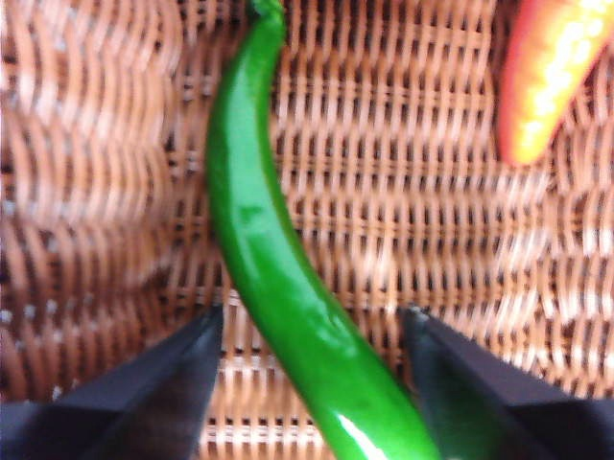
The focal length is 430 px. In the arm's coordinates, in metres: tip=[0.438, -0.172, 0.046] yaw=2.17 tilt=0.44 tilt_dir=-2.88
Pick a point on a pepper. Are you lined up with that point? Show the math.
Pepper: at (278, 287)
Spot straight below the gripper: (317, 335)
Offset right in the picture ≈ -0.011 m
Offset up in the picture ≈ 0.014 m
Picture right, in the arm's axes = (cos(yaw), sin(yaw)) = (cos(2.17), sin(2.17)) = (-0.564, 0.826)
Picture up, in the arm's axes = (-sin(yaw), cos(yaw)) = (-0.826, -0.564)
Move = offset right · picture right + offset up · picture up = -0.011 · (-0.564, 0.826) + 0.014 · (-0.826, -0.564) = (-0.005, -0.017) m
Goal = tip + move = (0.438, -0.172) + (-0.005, -0.017) = (0.433, -0.189) m
Length of the move = √((-0.005)² + (-0.017)²) = 0.018 m
Lined up (within 0.02 m)? 0.018 < 0.02, so yes
